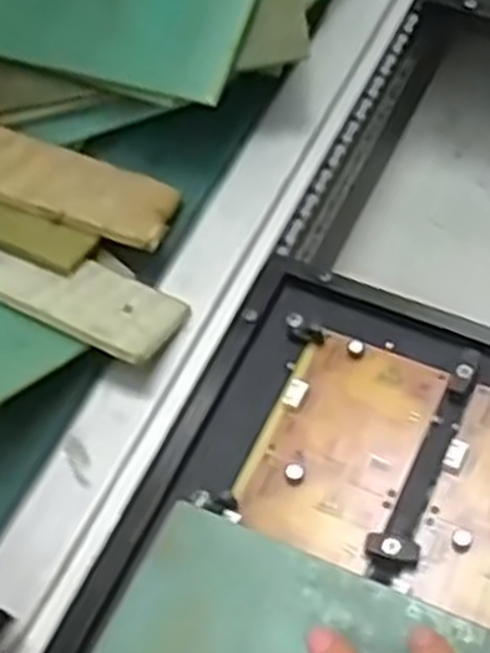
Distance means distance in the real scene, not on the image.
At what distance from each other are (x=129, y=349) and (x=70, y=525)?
8.3cm

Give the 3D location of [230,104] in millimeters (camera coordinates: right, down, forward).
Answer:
(-7, -124, 530)

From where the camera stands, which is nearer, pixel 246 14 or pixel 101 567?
pixel 101 567

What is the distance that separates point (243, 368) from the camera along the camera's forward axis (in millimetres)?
454

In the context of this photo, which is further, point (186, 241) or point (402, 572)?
point (186, 241)

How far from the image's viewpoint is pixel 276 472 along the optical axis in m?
0.43

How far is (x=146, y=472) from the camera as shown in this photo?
0.43m

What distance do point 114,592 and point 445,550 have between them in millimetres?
144

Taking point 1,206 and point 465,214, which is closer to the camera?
point 1,206

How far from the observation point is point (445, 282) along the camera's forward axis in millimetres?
610

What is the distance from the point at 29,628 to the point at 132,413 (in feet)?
0.35

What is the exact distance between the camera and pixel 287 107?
53.0 cm

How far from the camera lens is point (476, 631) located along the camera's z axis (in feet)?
1.21

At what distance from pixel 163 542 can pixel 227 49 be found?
0.807 ft

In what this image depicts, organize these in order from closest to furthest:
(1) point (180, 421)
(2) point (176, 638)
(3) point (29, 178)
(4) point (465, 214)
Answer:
(2) point (176, 638)
(1) point (180, 421)
(3) point (29, 178)
(4) point (465, 214)

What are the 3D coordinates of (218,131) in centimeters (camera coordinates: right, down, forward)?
(-1.3, -10.8, 52.6)

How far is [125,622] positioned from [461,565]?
145 mm

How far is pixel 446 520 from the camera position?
40.5cm

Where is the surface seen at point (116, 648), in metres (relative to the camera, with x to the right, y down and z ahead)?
(-0.051, 0.132, 0.384)

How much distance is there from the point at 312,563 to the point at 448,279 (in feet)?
0.91

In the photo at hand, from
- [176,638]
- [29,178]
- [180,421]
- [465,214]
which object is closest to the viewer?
[176,638]

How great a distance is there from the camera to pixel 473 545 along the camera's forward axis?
1.299 feet

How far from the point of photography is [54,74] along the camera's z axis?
0.51 m
